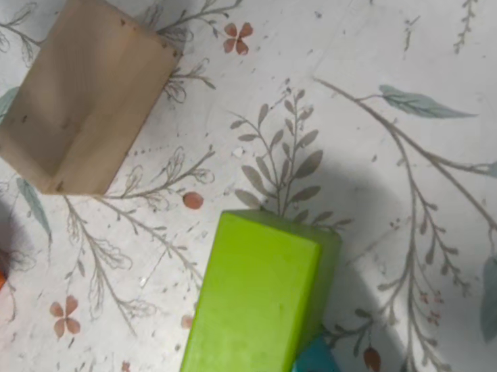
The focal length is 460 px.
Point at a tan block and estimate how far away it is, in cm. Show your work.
Pixel: (103, 65)
Opposite edges: (35, 187), (129, 17)
Apparent span = sqrt((129 - 35)^2 + (187 - 17)^2) = 194 px
Real span: about 5.8 cm
Distance from the camera = focal length * real span / apparent span = 460 * 5.8 / 194 = 13.8 cm
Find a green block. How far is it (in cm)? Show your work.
Pixel: (269, 274)
Opposite edges: (191, 330), (295, 357)
Apparent span = sqrt((295 - 191)^2 + (357 - 330)^2) = 107 px
Real span: about 2.9 cm
Distance from the camera = focal length * real span / apparent span = 460 * 2.9 / 107 = 12.5 cm
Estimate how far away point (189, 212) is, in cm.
15.9
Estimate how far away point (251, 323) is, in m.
0.117
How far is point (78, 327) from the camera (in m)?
0.166
